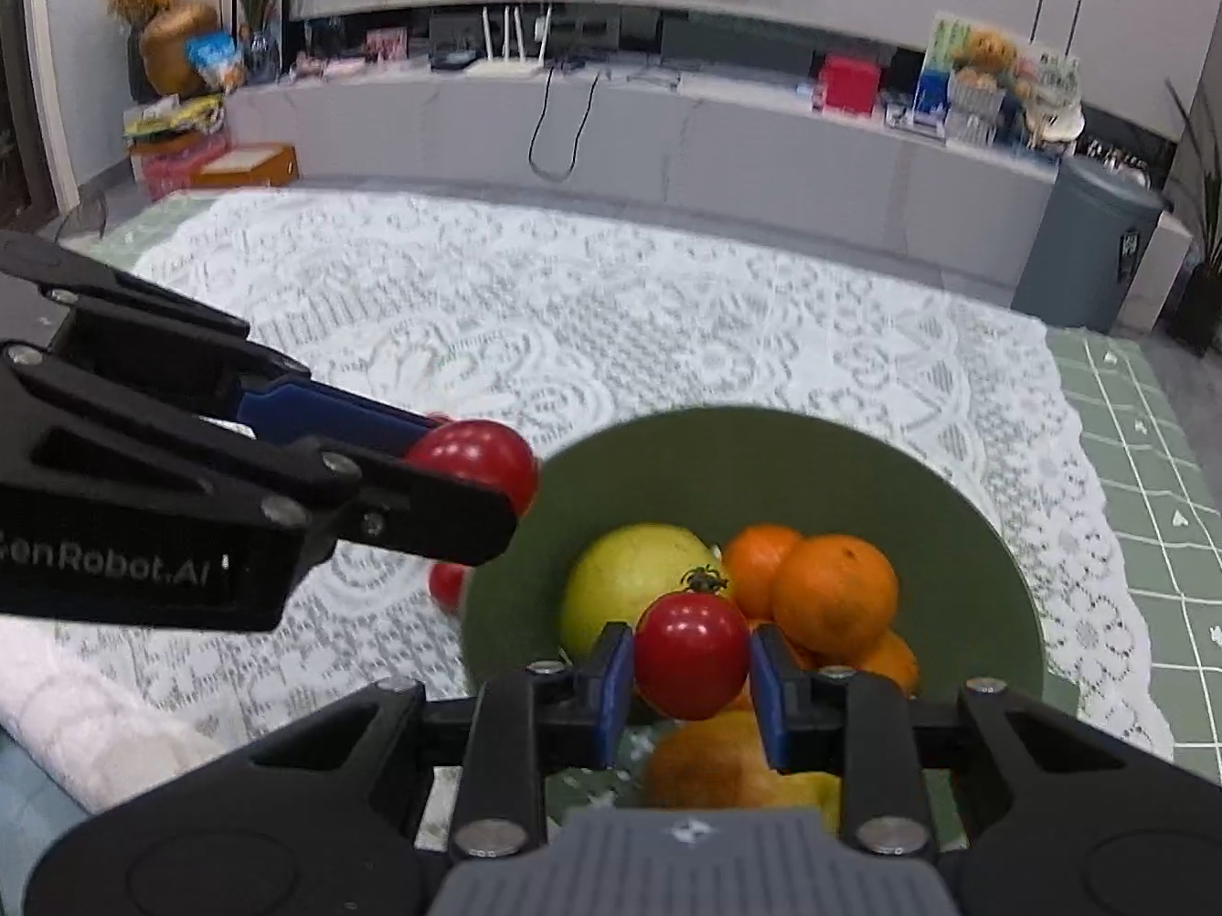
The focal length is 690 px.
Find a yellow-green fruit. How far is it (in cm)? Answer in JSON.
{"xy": [645, 561], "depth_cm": 24.9}
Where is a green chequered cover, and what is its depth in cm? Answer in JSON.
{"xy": [1208, 660], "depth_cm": 30.4}
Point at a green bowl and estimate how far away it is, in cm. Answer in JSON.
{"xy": [711, 470], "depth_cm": 29.1}
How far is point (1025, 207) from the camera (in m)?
1.383
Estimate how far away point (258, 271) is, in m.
0.505
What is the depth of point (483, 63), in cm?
153.4
